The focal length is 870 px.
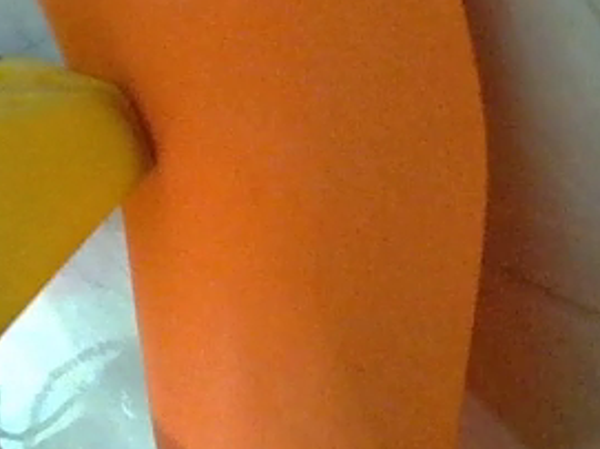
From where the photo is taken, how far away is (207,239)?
122mm

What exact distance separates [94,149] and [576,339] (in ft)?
0.244

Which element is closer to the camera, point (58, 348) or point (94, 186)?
point (94, 186)

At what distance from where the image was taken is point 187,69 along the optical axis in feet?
0.359

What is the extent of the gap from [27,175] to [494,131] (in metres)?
0.070

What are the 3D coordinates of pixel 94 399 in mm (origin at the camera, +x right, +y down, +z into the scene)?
(-55, 47, 231)

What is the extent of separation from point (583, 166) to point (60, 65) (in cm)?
10.5

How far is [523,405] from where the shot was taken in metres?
0.091

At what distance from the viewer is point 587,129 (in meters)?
0.070

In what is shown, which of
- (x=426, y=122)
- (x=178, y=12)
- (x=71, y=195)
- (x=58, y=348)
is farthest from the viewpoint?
(x=58, y=348)

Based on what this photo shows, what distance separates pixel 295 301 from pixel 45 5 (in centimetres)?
7.1

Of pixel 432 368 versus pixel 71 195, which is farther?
pixel 71 195

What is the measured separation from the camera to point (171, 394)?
15.0cm

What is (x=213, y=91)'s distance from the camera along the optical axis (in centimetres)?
10.6

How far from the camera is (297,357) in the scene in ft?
0.350

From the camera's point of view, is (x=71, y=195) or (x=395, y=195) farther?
(x=71, y=195)

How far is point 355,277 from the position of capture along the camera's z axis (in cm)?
9.3

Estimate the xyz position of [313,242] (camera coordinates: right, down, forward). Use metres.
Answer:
(0.001, 0.002, 0.097)

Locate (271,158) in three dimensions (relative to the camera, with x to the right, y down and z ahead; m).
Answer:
(-0.003, -0.008, 0.100)

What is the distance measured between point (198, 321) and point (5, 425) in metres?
0.275

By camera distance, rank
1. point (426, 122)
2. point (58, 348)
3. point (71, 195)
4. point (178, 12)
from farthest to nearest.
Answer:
point (58, 348) > point (71, 195) > point (178, 12) > point (426, 122)

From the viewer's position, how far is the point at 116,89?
0.131m

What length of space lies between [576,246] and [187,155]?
0.195 feet
